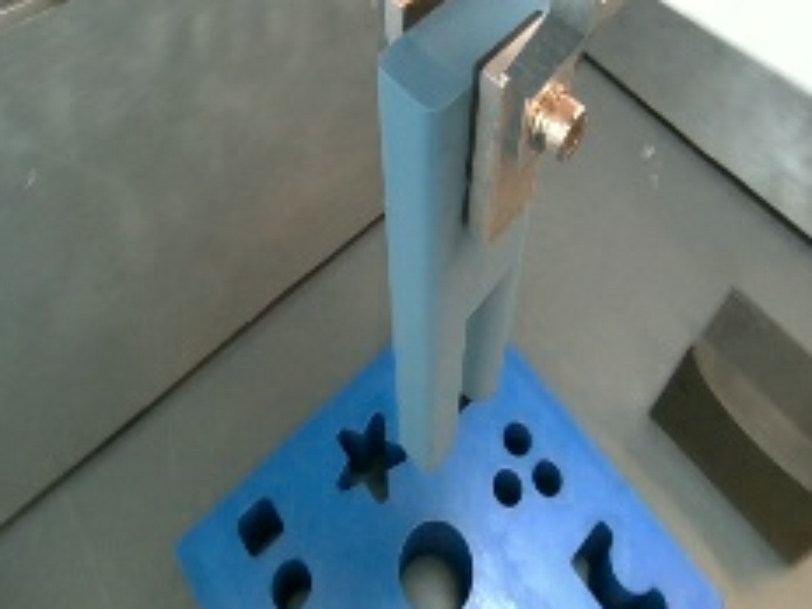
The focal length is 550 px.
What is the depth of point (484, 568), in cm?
32.1
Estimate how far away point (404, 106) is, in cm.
12.0
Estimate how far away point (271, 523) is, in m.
0.353
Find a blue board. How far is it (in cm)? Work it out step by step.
Location: (579, 603)
Edge pixels: (183, 539), (670, 539)
Size in the image = 670 - 183 = 487 px
True size ≈ 29.2 cm
Depth = focal length * true size / size in the image = 550 * 29.2 / 487 = 33.0 cm
